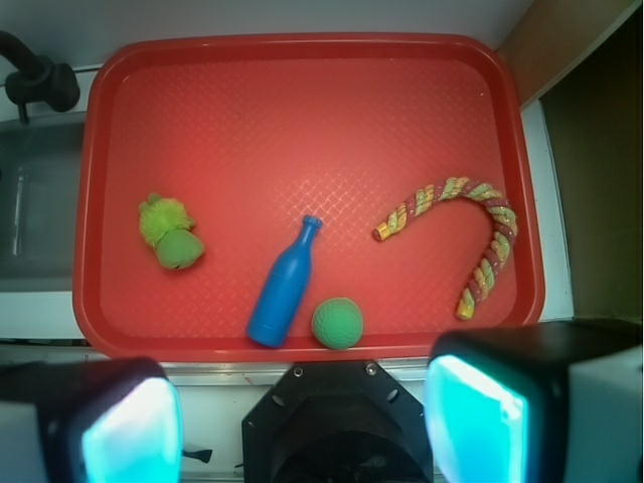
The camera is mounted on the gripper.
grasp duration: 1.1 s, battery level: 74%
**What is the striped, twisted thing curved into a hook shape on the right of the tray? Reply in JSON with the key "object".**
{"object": "a piece of twisted rope, possibly a toy"}

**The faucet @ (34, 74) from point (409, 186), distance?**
14.1 inches.

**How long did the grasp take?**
The grasp took 1.1 seconds.

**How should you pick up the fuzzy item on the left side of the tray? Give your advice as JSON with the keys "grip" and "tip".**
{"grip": "gentle", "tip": "Close the fingers around its middle and avoid pulling on the fuzzy part."}

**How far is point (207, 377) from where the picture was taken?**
10.9 inches.

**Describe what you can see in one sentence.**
A red tray beside a sink holds a few colourful items, and part of a gripper shows at the bottom of the view.

